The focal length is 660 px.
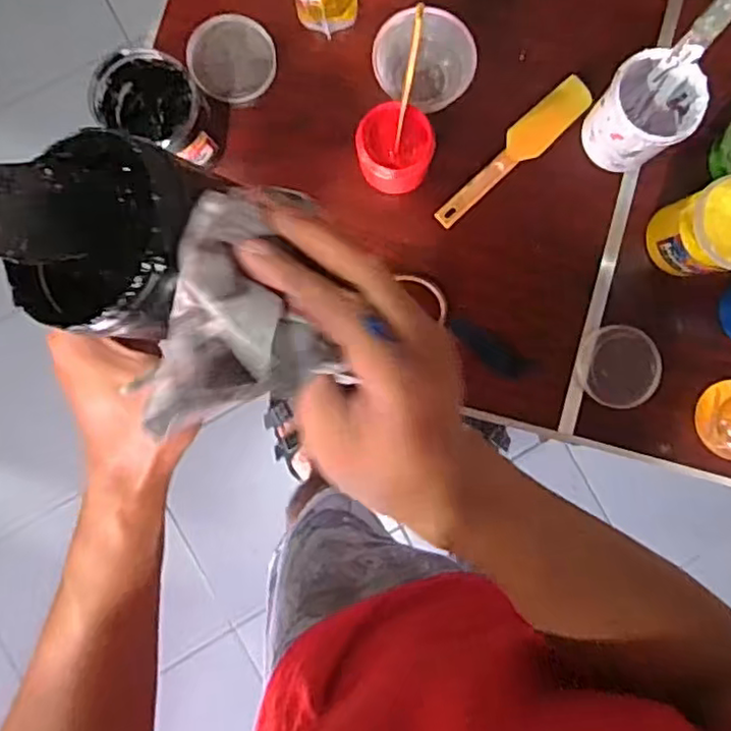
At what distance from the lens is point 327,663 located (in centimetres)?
56.1

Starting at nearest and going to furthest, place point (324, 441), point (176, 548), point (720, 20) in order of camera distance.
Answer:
1. point (324, 441)
2. point (720, 20)
3. point (176, 548)

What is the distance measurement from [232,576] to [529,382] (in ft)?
3.113

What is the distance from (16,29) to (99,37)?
169 mm

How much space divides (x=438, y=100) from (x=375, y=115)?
12.0cm

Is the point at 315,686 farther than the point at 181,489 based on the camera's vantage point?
No

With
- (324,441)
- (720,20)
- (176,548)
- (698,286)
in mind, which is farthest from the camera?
(176,548)

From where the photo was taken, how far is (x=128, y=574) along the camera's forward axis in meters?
0.383

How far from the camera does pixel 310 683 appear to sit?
551mm

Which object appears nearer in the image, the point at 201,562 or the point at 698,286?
the point at 698,286

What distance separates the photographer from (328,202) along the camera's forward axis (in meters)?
0.786

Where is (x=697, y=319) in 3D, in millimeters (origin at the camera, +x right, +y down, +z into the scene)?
(398, -55, 741)

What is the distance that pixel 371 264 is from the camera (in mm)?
265

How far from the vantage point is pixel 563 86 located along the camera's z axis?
2.431ft

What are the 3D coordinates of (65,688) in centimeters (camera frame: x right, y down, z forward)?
(-14.7, 15.8, 38.0)

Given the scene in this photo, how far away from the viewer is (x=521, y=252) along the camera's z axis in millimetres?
773

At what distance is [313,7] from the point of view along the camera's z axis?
0.667 meters

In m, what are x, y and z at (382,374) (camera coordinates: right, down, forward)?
(0.008, 0.002, 0.260)

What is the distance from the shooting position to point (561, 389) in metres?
0.771

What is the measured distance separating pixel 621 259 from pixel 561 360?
144mm

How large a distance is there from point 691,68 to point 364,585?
0.628 m

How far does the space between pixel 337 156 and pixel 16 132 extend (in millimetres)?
1124

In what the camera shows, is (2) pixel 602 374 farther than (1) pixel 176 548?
No
